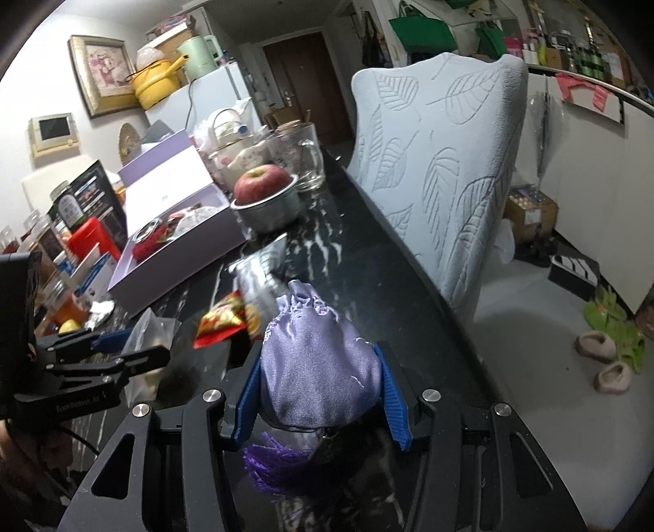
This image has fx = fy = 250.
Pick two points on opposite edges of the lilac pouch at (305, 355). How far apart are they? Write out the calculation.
Actual size ≈ 4.8 cm
Edges: (260, 355), (375, 355)
Apparent size = 375 - 260 = 115 px
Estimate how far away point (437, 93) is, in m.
0.286
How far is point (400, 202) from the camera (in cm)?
41.5
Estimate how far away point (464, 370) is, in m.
0.136
